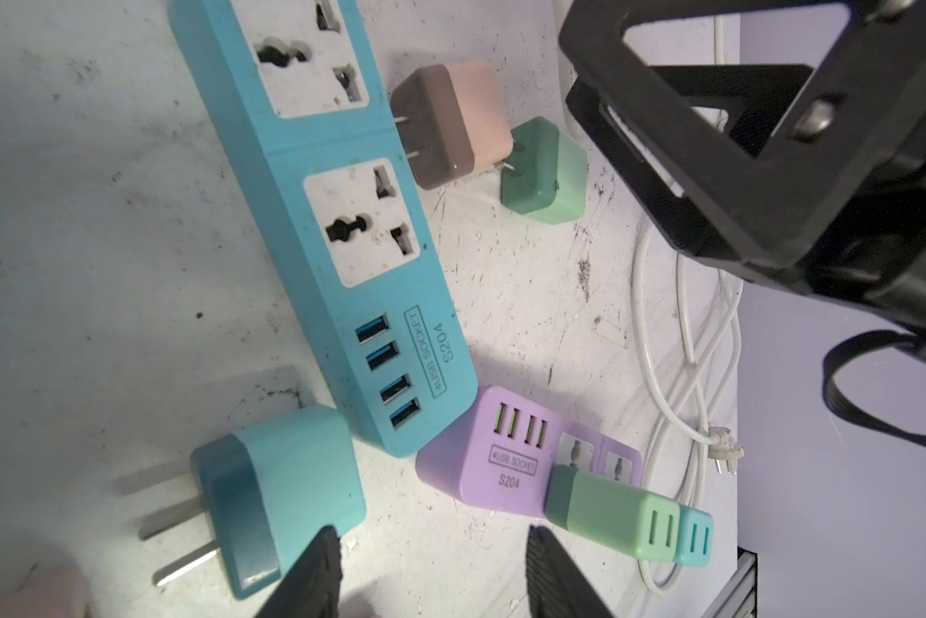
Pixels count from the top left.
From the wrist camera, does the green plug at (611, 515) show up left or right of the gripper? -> I'm going with right.
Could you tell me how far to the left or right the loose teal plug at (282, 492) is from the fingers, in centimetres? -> Should be 4.7 cm left.
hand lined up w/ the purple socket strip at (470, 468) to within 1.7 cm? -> no
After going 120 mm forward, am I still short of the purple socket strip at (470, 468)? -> no
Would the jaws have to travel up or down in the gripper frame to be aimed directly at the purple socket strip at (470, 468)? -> Move the gripper down.
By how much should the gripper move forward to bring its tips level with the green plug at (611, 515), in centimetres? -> 5.0 cm.
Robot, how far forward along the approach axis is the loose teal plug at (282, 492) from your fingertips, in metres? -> Still 0.023 m.
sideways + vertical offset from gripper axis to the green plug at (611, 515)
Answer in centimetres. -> Move 7.5 cm right and 5.0 cm down.
